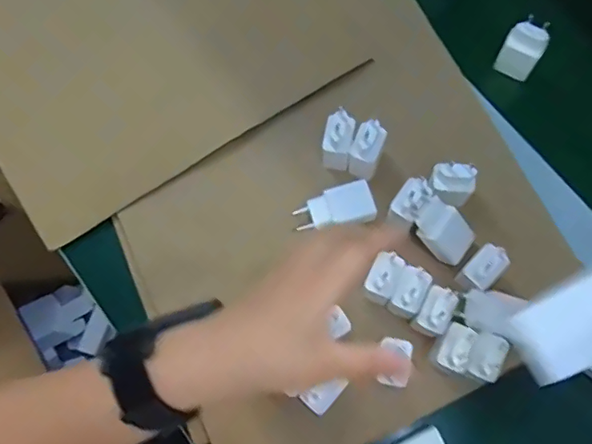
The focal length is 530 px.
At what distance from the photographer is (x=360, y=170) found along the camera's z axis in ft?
1.833

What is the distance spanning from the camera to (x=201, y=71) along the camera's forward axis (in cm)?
64.7

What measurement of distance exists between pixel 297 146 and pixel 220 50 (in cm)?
17.5

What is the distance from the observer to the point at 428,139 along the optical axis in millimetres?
604

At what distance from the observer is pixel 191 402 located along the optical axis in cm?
29.3

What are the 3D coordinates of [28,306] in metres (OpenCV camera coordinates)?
(-0.486, 0.156, 1.007)

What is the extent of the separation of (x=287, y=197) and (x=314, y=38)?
0.867 feet

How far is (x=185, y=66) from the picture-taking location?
630mm

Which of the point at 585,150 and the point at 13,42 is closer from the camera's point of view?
the point at 585,150

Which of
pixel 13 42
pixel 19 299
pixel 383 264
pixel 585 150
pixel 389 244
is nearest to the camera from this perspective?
pixel 383 264

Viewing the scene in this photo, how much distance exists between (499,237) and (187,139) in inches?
15.41

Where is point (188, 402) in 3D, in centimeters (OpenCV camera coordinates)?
(-5.8, 9.9, 29.2)

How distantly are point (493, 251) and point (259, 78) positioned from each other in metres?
0.383

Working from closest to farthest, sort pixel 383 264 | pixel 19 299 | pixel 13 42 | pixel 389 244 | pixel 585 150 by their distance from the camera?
pixel 383 264
pixel 389 244
pixel 585 150
pixel 13 42
pixel 19 299

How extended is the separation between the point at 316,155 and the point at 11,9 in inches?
18.53

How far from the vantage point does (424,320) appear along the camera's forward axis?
462mm

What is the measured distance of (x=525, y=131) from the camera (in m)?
0.593

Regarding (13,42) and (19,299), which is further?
(19,299)

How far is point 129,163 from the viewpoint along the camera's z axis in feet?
2.107

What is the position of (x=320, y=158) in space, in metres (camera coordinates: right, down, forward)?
(0.027, -0.067, 0.566)

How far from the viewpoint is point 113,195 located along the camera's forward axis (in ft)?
2.115

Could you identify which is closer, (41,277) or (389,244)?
(389,244)
